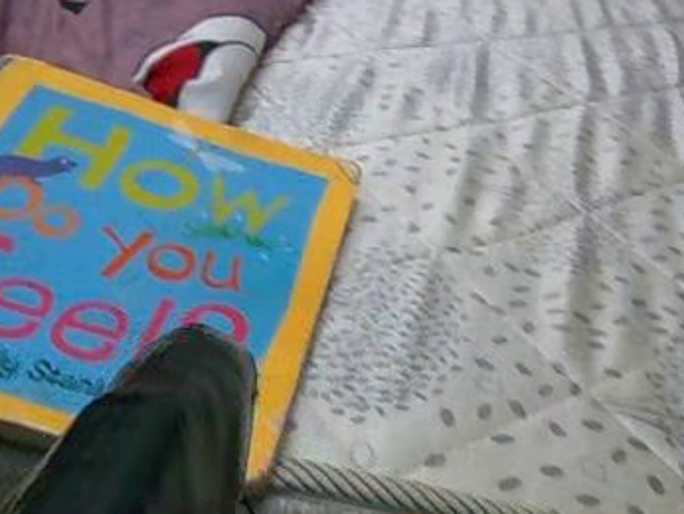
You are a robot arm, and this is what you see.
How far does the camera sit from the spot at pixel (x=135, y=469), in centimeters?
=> 6.6 cm.
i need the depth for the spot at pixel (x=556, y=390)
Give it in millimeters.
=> 313 mm.
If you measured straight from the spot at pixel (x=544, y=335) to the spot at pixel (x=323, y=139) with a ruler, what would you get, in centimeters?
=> 17.2 cm.
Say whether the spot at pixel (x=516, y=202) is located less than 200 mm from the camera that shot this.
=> Nope.
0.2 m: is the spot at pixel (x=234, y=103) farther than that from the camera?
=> Yep.
